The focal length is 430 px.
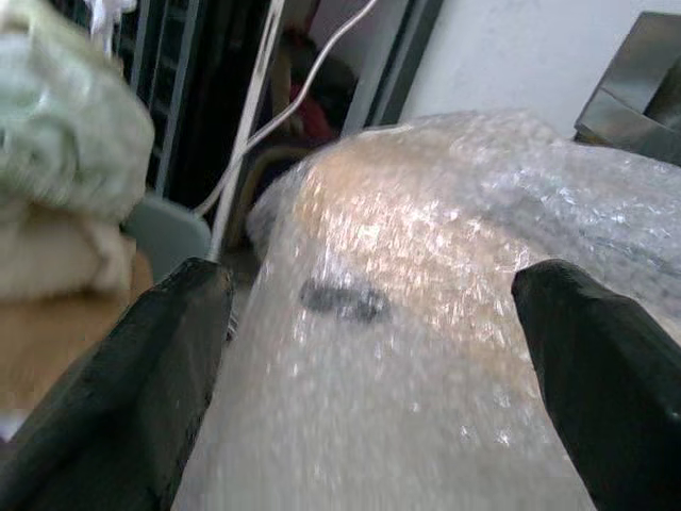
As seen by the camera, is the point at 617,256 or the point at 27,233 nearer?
the point at 617,256

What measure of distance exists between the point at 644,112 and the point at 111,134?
0.554m

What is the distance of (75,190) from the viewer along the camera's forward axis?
0.953ft

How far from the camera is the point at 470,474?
0.183m

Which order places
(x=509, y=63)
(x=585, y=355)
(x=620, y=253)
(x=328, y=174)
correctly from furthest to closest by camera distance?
(x=509, y=63) → (x=328, y=174) → (x=620, y=253) → (x=585, y=355)

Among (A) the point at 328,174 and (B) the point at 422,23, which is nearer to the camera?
(A) the point at 328,174

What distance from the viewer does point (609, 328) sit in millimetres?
70

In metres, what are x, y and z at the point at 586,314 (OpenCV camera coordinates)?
(0.043, 0.011, 0.074)

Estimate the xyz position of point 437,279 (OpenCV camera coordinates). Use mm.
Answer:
(47, 15, 208)

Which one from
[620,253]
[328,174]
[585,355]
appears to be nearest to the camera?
[585,355]

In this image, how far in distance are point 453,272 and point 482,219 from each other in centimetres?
2.9

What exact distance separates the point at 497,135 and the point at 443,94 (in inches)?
23.75

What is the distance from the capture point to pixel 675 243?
0.626 feet

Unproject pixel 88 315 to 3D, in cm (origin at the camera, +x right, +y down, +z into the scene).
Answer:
(-19.7, 5.3, 34.1)

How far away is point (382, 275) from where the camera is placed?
228 millimetres

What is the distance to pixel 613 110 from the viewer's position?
1.679 ft

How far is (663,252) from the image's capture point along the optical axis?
188 mm

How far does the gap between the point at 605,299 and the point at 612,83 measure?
55.9cm

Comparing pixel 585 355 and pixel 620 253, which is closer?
pixel 585 355

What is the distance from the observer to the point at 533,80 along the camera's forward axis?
716 mm

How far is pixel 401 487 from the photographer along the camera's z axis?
0.198 m

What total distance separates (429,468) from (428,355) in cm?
5.0

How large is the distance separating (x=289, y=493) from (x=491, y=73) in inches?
29.30
